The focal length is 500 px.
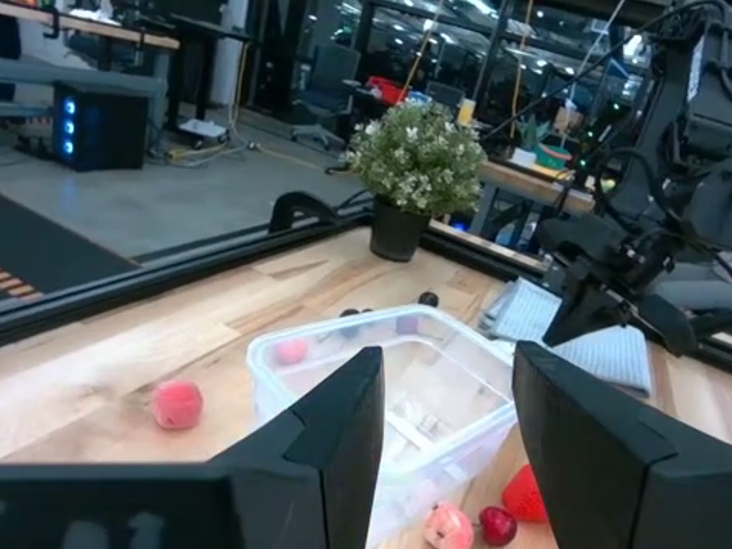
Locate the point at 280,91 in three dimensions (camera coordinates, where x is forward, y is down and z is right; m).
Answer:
(5.445, -1.978, -0.919)

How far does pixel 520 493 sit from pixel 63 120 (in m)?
3.522

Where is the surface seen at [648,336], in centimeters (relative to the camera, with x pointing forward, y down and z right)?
(67.8, 8.9, 40.3)

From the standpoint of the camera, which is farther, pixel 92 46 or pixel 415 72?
pixel 415 72

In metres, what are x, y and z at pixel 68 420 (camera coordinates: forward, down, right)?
(0.311, 0.089, -0.180)

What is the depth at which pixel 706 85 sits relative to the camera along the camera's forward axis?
46.5 cm

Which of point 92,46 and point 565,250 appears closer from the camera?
point 565,250

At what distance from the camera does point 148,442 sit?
31.1cm

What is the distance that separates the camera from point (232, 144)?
14.839ft

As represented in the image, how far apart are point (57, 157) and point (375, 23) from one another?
3.089m

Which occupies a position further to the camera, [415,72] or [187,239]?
[415,72]

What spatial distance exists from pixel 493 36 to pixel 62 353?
4.676 m

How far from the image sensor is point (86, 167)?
3215 mm

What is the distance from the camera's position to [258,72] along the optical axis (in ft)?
17.795

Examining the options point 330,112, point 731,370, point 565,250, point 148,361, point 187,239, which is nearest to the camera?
point 148,361

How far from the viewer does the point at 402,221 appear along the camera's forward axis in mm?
649

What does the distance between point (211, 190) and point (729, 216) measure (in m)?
3.413

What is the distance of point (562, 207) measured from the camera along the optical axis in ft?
6.201

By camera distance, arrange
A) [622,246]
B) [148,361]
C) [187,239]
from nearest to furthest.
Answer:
[148,361]
[622,246]
[187,239]

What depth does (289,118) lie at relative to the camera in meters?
5.518

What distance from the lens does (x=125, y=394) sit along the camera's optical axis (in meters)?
0.343

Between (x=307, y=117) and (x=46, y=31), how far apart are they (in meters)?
2.692

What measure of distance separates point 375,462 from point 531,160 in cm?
235.1
